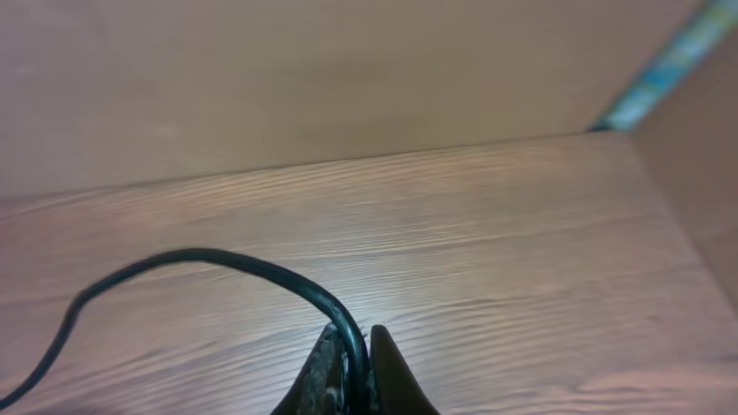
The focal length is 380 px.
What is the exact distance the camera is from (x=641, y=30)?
1.555 ft

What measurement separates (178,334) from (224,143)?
0.867 feet

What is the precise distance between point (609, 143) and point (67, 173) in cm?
86.1

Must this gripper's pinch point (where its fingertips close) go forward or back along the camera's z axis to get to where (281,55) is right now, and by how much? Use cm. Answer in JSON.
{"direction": "forward", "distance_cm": 33.0}

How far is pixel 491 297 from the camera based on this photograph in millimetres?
508

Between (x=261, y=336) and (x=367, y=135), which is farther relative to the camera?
(x=367, y=135)

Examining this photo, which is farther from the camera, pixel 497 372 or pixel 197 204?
pixel 197 204

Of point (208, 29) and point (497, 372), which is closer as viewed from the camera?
point (208, 29)

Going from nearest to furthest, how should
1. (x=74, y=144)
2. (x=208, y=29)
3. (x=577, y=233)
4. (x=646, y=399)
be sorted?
(x=208, y=29) < (x=646, y=399) < (x=74, y=144) < (x=577, y=233)

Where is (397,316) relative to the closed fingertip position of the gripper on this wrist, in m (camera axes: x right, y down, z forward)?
(0.042, 0.112, 0.399)

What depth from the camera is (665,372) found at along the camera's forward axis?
0.467 meters

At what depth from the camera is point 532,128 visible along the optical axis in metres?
0.623

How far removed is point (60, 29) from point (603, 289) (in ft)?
2.326

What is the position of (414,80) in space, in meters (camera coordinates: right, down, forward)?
(0.064, -0.164, 0.489)

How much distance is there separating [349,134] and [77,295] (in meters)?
0.432

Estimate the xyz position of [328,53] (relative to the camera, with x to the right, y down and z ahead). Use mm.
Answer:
(-43, -176, 433)

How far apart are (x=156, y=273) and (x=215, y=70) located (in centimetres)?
28.9

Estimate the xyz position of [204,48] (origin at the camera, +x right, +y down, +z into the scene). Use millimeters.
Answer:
(-174, -170, 403)

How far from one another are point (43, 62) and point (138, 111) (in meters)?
0.097

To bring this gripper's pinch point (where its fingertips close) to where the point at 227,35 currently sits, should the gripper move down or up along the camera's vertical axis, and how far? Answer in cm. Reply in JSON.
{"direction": "up", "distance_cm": 21.5}

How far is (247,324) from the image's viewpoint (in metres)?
0.485

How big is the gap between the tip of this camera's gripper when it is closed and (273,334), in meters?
0.423

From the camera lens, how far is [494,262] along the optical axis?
0.533 meters

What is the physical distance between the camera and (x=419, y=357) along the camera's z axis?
0.469 meters

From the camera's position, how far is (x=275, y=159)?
58.4cm

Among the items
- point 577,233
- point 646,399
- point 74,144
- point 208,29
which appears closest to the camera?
point 208,29

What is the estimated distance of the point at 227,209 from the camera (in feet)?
1.856
